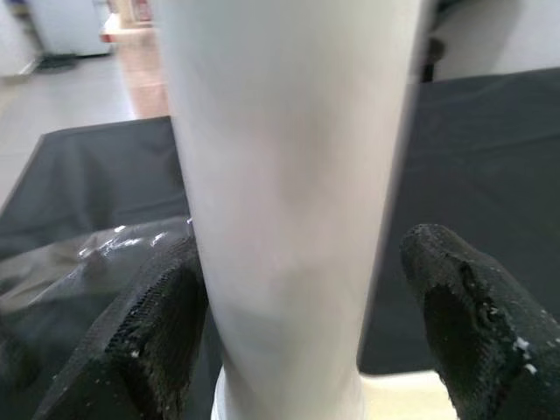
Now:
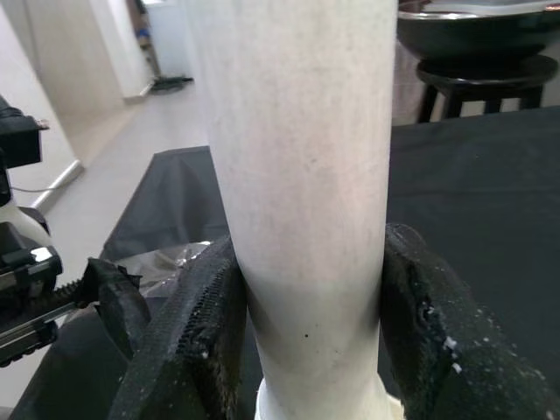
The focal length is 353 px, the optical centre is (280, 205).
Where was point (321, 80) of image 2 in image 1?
moved
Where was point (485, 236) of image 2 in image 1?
[401, 201]
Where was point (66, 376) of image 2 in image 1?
out of view
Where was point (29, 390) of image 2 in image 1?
out of view
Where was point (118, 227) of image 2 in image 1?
out of view
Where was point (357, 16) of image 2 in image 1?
out of view
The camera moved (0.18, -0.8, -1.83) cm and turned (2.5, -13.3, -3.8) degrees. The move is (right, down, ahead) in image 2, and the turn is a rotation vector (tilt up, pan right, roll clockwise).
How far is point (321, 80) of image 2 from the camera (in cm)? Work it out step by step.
Same point in image 1: it moved, so can't triangulate
Depth ≈ 5.3 cm
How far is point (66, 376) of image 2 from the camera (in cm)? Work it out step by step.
Same point in image 1: out of view, so can't triangulate
Depth ≈ 20.8 cm
